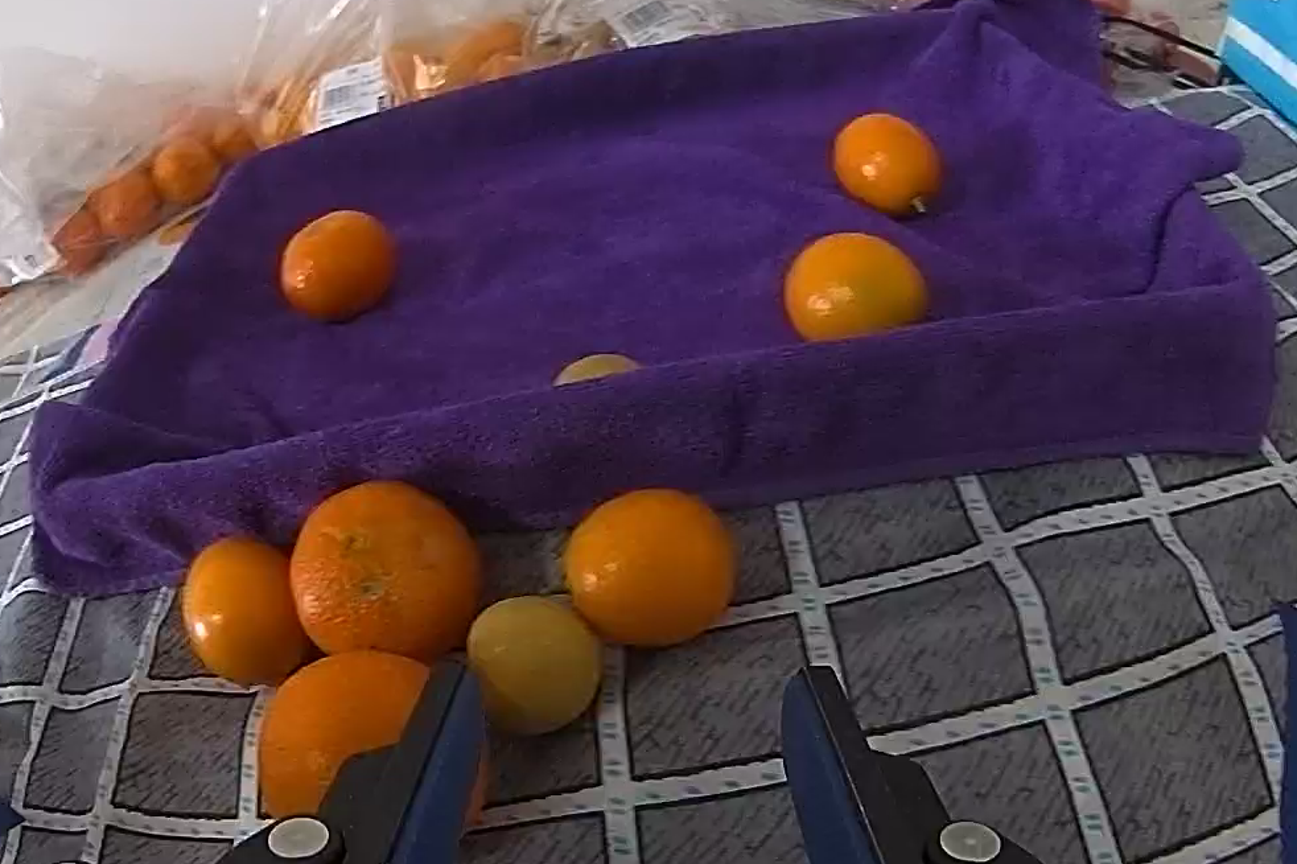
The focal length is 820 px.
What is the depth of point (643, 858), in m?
0.134
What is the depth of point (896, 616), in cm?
15.5
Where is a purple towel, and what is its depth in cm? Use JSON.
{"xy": [631, 201], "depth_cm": 27.4}
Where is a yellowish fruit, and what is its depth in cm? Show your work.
Position in the image: (530, 649)
Edge pixels: (513, 597), (560, 726)
Size in the image = sqrt((560 - 513)^2 + (726 - 597)^2) = 137 px
True size: about 2.6 cm
Depth = focal length * true size / size in the image = 820 * 2.6 / 137 = 15.6 cm
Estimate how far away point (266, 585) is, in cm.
16.7
